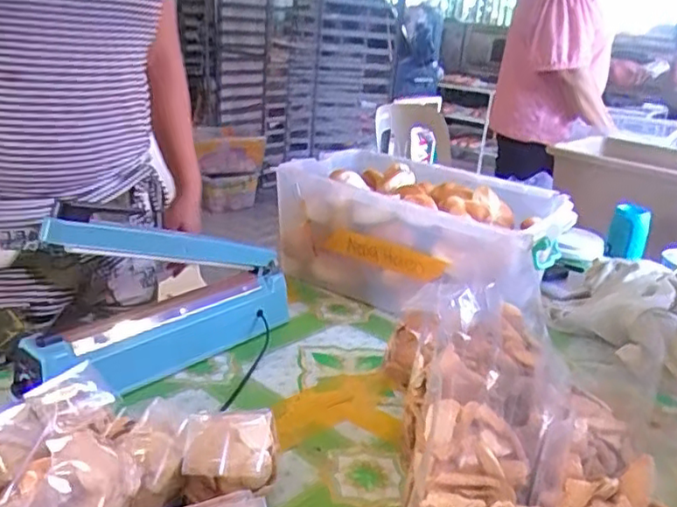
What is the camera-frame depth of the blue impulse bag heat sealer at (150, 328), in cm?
83.8
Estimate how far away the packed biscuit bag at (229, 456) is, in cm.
61.4
